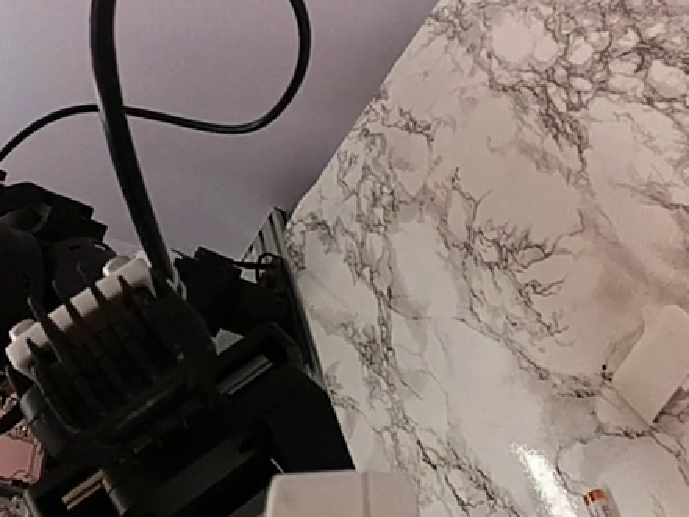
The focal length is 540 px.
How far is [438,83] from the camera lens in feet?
1.761

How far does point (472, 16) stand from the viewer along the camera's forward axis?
530 millimetres

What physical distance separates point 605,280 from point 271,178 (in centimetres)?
53.9

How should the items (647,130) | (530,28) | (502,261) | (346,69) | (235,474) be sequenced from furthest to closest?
(346,69), (530,28), (502,261), (647,130), (235,474)

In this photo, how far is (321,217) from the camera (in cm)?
64.6

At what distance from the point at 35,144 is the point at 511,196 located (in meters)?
0.609

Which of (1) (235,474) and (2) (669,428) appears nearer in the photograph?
(1) (235,474)

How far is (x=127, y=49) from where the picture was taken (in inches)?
23.97

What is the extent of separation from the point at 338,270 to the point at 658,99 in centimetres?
35.8

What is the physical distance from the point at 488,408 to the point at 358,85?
0.503 metres

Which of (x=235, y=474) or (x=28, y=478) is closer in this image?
(x=235, y=474)

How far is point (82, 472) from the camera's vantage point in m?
0.138

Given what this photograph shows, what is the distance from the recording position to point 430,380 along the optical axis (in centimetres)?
38.3

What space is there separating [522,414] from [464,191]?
0.199 meters

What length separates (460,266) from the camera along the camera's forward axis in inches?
15.99

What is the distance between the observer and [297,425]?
0.148 m

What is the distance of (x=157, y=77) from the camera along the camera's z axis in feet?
2.093

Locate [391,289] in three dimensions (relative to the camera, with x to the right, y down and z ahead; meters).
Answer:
(0.041, 0.027, 0.469)

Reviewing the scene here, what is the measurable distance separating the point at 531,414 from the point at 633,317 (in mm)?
83

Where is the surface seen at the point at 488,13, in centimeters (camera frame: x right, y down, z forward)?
(14.9, -25.3, 50.5)

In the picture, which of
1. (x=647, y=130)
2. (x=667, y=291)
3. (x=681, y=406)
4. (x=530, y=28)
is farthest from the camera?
(x=530, y=28)

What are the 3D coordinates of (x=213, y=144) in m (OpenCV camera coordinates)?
(-0.176, -0.156, 0.704)

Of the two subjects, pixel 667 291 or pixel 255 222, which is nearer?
pixel 667 291
